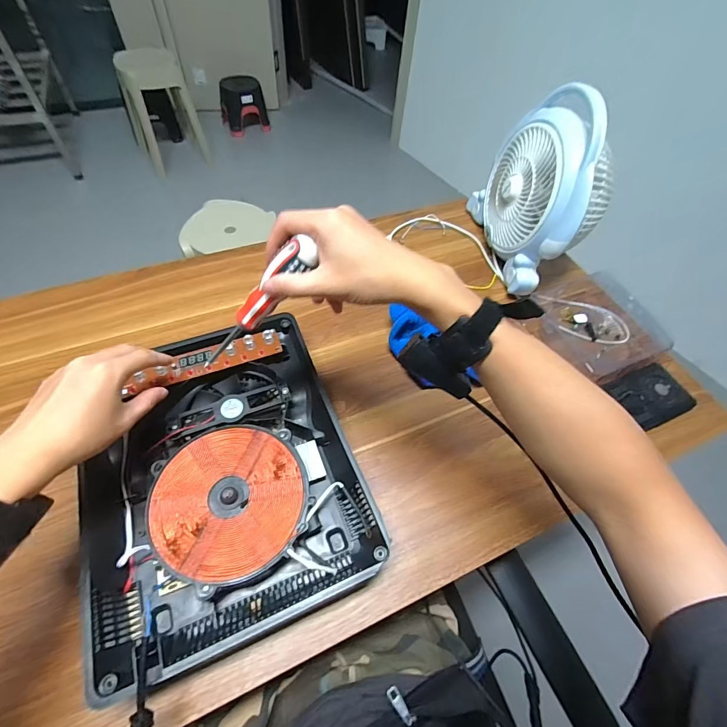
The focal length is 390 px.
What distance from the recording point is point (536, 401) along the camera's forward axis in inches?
11.53

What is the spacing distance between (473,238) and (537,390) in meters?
0.528

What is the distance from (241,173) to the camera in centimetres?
248.1

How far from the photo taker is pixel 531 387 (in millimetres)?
293

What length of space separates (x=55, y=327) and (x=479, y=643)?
2.699ft

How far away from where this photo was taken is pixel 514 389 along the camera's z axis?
301 millimetres

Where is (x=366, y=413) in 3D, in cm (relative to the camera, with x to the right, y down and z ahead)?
(0.4, 6.7, 51.8)

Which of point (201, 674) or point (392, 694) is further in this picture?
point (392, 694)

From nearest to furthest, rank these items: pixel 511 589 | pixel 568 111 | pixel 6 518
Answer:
pixel 6 518
pixel 511 589
pixel 568 111

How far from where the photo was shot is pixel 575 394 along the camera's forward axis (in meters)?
0.284

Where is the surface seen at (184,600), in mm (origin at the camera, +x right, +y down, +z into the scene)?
(-176, 233, 378)

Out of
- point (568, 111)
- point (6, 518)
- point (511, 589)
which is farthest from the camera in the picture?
point (568, 111)

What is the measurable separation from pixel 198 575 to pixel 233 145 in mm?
2596

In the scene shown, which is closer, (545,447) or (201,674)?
(545,447)

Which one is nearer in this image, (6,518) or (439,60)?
(6,518)

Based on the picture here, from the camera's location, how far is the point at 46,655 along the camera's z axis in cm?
35.8

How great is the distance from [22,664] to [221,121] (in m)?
2.638

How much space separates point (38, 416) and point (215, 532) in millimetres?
184

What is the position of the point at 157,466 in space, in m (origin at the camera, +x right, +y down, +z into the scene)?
(-0.219, 0.110, 0.408)

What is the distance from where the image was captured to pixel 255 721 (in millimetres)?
424

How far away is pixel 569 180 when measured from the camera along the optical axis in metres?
0.548

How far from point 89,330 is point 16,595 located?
0.351 metres

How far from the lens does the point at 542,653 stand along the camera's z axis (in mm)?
468
